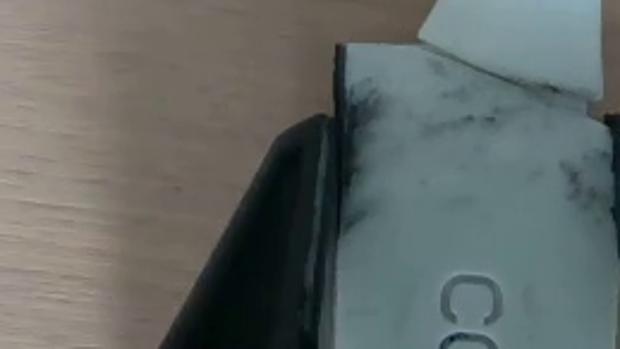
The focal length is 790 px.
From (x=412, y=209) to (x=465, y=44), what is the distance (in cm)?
2.7

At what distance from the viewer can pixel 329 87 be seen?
132mm

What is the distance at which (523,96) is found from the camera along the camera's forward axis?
11.7 cm

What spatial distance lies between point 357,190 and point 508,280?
2.7cm

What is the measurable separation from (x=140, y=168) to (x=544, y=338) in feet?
0.234

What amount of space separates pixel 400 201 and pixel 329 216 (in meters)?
0.014

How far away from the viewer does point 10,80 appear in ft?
0.452

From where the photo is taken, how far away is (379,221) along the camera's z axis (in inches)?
4.64

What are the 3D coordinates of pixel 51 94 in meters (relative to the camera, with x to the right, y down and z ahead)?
(-0.043, -0.014, 0.137)

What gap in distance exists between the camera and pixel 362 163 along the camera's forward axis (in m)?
0.119

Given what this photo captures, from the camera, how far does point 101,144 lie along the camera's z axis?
0.136 meters

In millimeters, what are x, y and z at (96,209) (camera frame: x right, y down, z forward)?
(-35, 6, 135)

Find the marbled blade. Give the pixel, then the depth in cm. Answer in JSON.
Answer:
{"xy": [477, 187], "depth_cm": 11.6}

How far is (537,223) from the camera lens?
0.377 feet

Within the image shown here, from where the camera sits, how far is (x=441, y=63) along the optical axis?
4.69 inches
